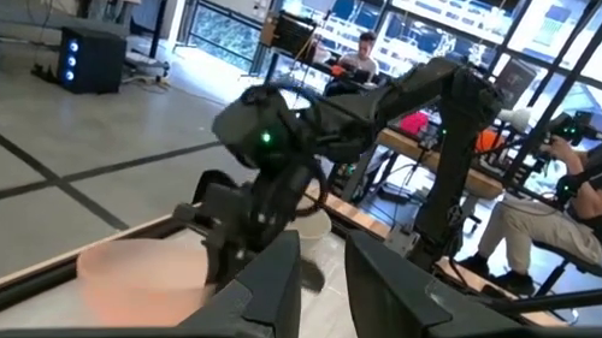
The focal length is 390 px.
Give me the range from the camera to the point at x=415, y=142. 194.3 cm
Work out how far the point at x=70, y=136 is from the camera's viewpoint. 206.1 cm
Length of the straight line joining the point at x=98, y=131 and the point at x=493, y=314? 249.8 cm
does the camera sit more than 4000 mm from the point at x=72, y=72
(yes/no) no
